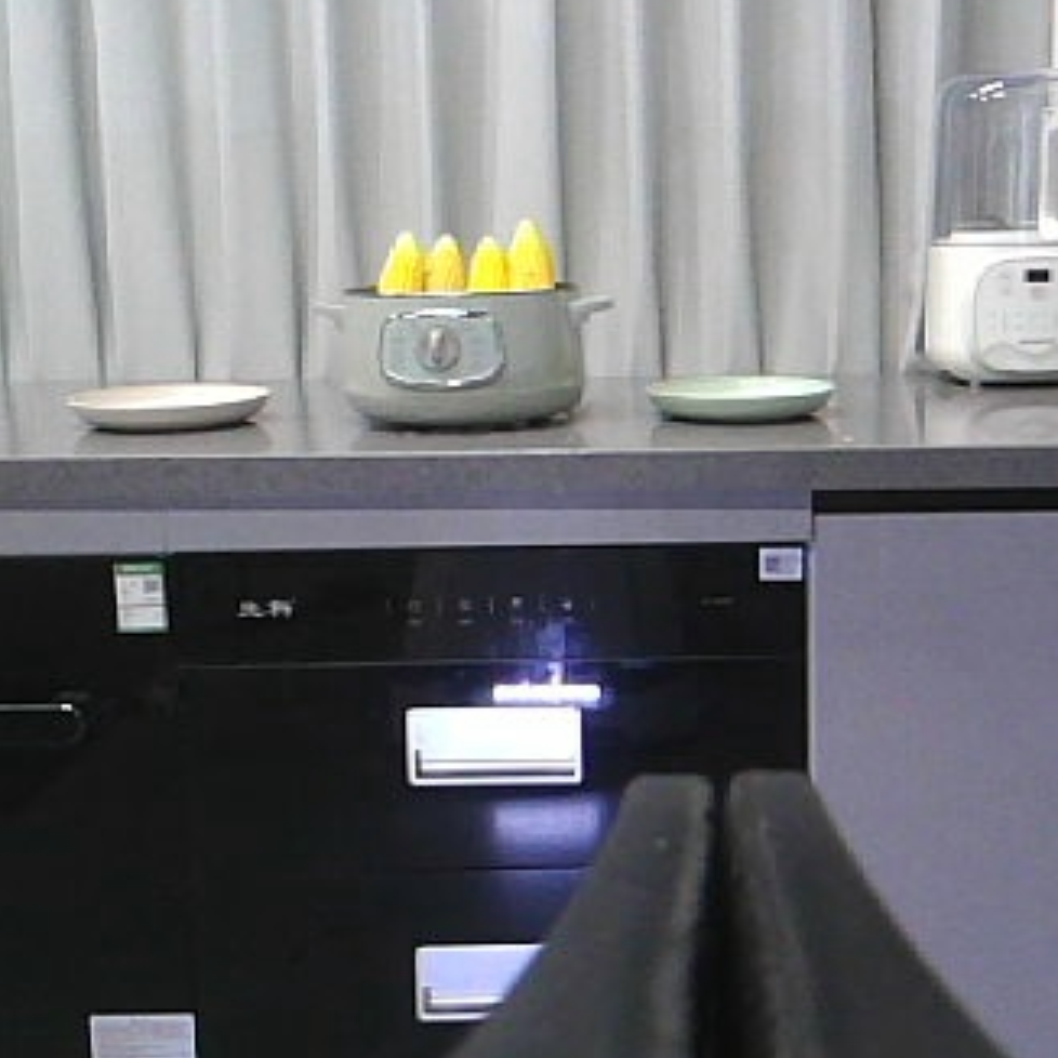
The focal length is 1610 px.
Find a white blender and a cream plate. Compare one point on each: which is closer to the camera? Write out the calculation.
White blender: at (1017, 267), depth ≈ 185.6 cm
Cream plate: at (705, 397), depth ≈ 160.5 cm
Compare the depths: 160.5 < 185.6
Answer: cream plate
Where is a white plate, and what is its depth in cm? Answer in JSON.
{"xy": [144, 410], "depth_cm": 157.5}
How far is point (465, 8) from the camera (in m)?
2.01
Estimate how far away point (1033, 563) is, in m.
1.49
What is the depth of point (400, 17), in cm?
199.9
